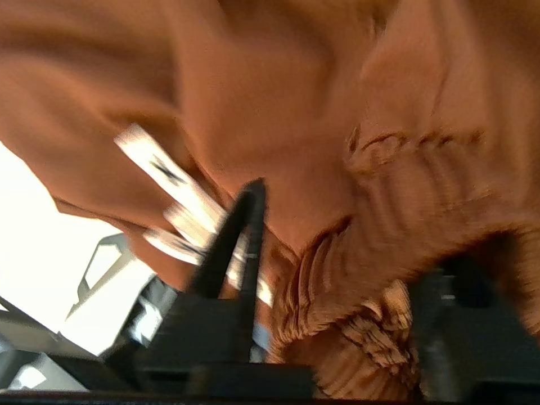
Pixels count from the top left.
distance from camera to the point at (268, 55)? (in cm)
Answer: 14.6
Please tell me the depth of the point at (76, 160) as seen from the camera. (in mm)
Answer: 185
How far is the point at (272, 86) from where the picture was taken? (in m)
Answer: 0.149
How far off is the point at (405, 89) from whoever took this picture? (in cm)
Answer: 11.5
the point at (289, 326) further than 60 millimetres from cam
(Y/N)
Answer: Y
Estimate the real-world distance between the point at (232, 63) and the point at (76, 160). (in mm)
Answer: 95
